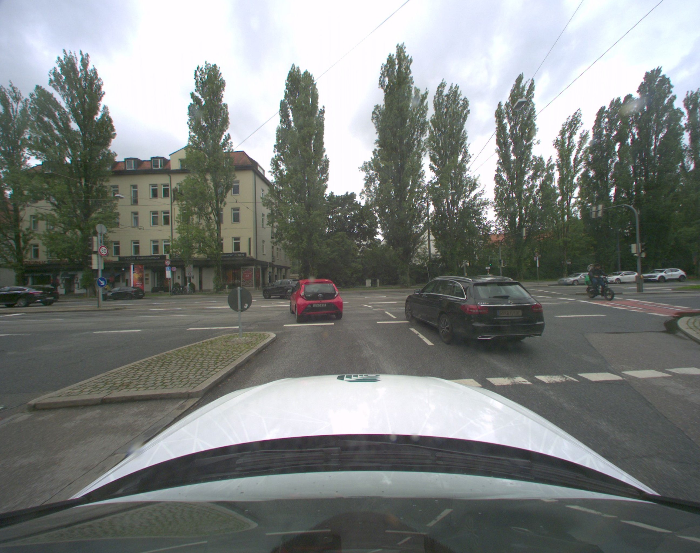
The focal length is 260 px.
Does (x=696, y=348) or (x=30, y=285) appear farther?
(x=30, y=285)

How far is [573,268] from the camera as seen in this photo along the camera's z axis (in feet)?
130

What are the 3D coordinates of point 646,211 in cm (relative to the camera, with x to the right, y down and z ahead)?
(4155, -891, 3736)

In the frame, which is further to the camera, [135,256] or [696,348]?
[135,256]

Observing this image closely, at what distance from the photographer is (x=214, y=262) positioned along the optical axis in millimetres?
32544

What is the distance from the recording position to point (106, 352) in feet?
19.3

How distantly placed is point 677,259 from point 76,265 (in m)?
82.7

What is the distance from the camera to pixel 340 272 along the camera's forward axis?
1483 inches

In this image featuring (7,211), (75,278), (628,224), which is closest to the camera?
(7,211)

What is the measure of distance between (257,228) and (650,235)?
192 ft

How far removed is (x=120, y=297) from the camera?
90.9ft

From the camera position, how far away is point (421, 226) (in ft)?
102

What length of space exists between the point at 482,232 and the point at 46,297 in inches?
1818

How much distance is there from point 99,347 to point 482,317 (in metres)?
8.75

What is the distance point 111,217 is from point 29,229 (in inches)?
365

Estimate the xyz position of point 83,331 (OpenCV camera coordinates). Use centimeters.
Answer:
(-892, 184, 859)

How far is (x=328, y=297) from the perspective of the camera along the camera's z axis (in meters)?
8.79

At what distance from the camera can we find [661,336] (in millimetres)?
5889

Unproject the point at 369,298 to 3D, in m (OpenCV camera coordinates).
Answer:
(1.00, 1.60, 18.02)

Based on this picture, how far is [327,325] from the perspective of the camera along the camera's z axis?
8.19m

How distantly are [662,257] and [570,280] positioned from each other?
23101 mm

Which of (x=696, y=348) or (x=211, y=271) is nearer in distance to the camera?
(x=696, y=348)

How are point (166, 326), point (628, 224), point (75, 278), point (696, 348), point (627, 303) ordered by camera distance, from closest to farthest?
1. point (696, 348)
2. point (166, 326)
3. point (627, 303)
4. point (75, 278)
5. point (628, 224)
